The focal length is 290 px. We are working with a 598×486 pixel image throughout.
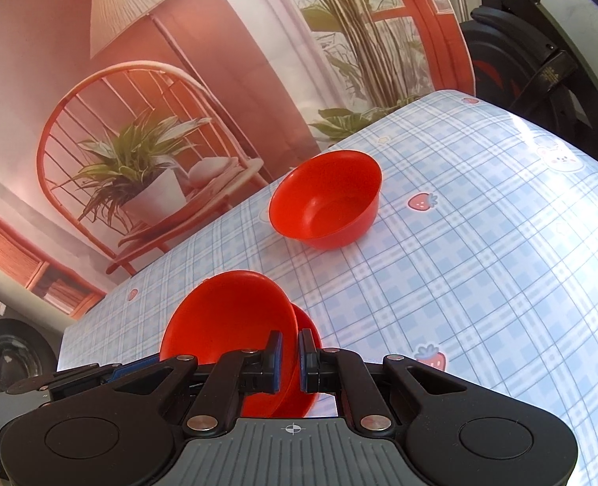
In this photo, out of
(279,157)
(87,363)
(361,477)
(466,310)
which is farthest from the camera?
(279,157)

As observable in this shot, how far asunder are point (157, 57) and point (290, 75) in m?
0.228

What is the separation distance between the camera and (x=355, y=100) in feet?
1.701

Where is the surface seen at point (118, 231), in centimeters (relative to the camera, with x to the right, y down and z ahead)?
(-39.6, -3.2, 56.2)

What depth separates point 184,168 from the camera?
0.519 meters

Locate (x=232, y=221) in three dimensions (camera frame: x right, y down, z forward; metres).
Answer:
(-0.094, -0.031, 0.413)

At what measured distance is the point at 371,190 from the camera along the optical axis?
0.283 meters

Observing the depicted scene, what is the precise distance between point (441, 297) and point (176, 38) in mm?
495

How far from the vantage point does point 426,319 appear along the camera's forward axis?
8.21 inches

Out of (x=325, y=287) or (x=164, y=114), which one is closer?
(x=325, y=287)

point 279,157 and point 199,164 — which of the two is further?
point 279,157

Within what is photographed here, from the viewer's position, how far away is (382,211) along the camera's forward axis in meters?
0.292

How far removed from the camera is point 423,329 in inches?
8.10

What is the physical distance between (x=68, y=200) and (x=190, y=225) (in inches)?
11.07

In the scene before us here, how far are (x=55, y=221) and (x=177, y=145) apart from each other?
1.103ft

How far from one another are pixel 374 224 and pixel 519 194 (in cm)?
15.5

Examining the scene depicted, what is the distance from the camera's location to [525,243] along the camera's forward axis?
19.8cm

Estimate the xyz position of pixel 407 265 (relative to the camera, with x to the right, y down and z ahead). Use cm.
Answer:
(9.4, 1.9, 24.4)

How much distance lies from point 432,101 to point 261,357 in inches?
16.84

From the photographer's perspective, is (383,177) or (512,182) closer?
(512,182)

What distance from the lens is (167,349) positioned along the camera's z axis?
0.568ft

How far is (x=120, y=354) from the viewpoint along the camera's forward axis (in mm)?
357

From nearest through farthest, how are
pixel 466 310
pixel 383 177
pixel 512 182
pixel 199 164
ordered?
pixel 466 310, pixel 512 182, pixel 383 177, pixel 199 164
